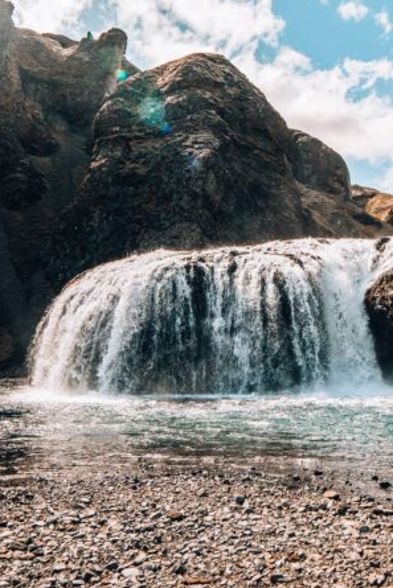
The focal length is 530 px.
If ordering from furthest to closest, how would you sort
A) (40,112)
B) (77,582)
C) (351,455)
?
(40,112) > (351,455) > (77,582)

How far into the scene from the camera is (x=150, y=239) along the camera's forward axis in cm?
4708

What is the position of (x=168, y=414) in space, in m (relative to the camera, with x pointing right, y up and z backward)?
(-0.85, -3.62, -18.41)

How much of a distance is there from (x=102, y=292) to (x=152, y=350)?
16.5 ft

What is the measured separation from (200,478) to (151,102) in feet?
166

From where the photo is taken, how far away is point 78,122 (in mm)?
72613

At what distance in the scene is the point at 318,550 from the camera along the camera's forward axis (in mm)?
6684

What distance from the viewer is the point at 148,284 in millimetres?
27779

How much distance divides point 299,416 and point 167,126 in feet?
136

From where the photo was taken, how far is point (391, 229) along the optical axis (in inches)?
2836

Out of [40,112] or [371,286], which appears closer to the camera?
[371,286]

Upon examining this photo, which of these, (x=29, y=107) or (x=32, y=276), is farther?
(x=29, y=107)

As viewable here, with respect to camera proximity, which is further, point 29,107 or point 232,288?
point 29,107

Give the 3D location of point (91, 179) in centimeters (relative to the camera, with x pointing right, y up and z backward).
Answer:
(-1025, 1182, -5126)

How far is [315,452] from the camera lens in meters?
12.0

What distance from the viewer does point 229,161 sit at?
51049mm

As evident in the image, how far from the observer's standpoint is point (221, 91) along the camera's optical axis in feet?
181

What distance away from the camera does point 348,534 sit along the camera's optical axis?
7180 millimetres

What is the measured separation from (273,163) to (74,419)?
43.8 metres

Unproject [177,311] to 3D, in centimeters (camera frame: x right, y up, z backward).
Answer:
(-86, -50, -2690)

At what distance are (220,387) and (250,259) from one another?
270 inches

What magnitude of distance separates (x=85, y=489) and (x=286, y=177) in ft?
167

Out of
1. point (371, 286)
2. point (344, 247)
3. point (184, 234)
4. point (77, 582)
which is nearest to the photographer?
point (77, 582)
